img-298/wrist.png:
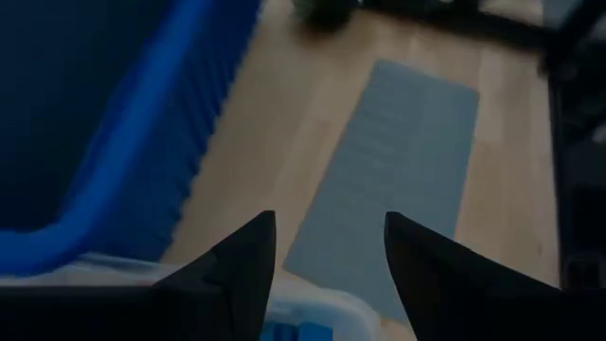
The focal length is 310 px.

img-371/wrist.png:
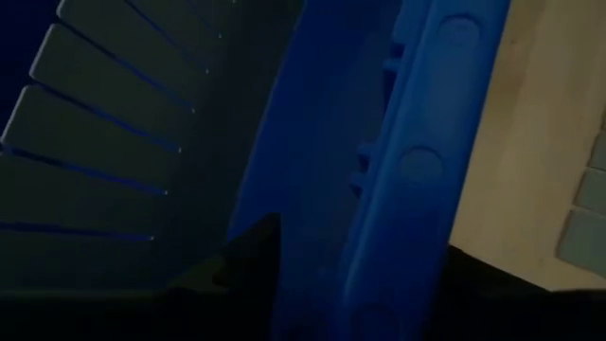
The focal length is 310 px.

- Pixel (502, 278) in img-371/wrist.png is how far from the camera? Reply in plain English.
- The camera sees pixel (502, 278) in img-371/wrist.png at a depth of 6.3cm.
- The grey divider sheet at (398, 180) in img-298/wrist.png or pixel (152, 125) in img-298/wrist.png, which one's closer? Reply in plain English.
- Between pixel (152, 125) in img-298/wrist.png and the grey divider sheet at (398, 180) in img-298/wrist.png, the one that comes first in depth is pixel (152, 125) in img-298/wrist.png.
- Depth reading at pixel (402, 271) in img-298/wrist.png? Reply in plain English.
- Pixel (402, 271) in img-298/wrist.png appears at a camera distance of 9.1cm.
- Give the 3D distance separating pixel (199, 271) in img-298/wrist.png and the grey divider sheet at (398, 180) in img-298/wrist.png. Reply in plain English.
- The Euclidean distance from pixel (199, 271) in img-298/wrist.png to the grey divider sheet at (398, 180) in img-298/wrist.png measures 39.0cm.
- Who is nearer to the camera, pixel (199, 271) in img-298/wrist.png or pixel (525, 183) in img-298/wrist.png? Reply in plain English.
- Weighing pixel (199, 271) in img-298/wrist.png against pixel (525, 183) in img-298/wrist.png for camera distance, the nearer is pixel (199, 271) in img-298/wrist.png.
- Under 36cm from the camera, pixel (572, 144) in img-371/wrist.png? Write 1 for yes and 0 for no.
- 1
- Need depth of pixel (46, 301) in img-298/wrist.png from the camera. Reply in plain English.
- Looking through the camera, pixel (46, 301) in img-298/wrist.png is about 3.4cm away.
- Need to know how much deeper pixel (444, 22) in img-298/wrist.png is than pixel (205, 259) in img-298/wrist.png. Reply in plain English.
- The extra depth of pixel (444, 22) in img-298/wrist.png over pixel (205, 259) in img-298/wrist.png is 51.4cm.
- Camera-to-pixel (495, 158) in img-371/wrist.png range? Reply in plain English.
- Seen from the camera, pixel (495, 158) in img-371/wrist.png lies at a depth of 25.0cm.
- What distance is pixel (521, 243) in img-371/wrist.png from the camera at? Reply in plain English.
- The range from the camera to pixel (521, 243) in img-371/wrist.png is 22.8cm.
